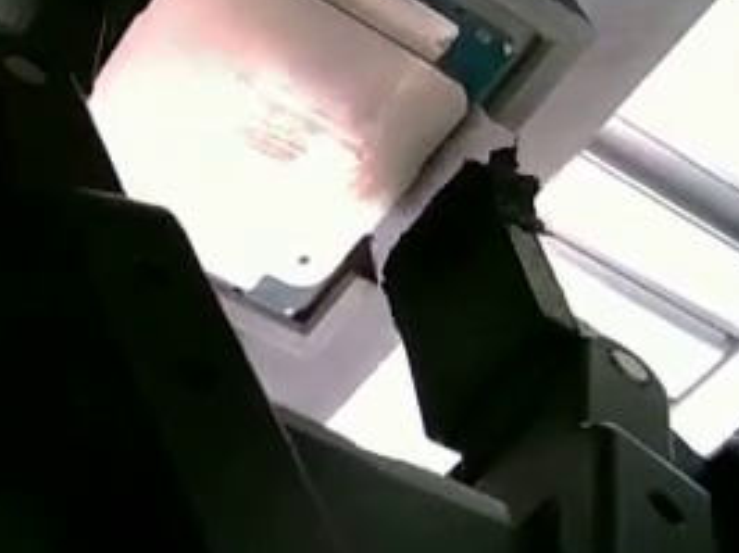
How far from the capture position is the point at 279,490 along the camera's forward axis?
0.243ft

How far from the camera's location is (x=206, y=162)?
0.475 ft

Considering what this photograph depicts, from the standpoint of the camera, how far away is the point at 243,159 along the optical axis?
145 millimetres

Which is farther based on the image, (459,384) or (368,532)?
(459,384)

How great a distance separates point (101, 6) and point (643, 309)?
0.365 ft

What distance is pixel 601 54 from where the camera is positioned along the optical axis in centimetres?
15.8

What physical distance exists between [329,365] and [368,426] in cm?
2.4

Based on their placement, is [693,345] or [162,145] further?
[693,345]

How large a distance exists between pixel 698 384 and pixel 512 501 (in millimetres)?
113

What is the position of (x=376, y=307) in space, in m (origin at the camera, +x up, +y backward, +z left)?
(-0.005, -0.180, -0.001)

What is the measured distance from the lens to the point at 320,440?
8.9 cm

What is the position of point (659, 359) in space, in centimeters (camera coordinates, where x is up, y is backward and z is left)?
(-1.4, -20.6, -5.0)

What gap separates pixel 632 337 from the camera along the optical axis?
202mm

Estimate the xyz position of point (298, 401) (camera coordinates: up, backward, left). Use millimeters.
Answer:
(-21, -193, 13)

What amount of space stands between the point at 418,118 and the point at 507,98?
12 millimetres

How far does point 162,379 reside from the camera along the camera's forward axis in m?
0.077

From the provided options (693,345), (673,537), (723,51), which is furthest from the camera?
(693,345)

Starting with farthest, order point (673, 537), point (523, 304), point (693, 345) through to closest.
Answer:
point (693, 345)
point (523, 304)
point (673, 537)

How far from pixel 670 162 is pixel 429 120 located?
0.172ft

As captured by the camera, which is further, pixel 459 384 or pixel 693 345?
pixel 693 345

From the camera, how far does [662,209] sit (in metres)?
0.185

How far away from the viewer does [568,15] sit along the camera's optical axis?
5.61 inches

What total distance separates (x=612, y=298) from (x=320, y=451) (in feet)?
0.384
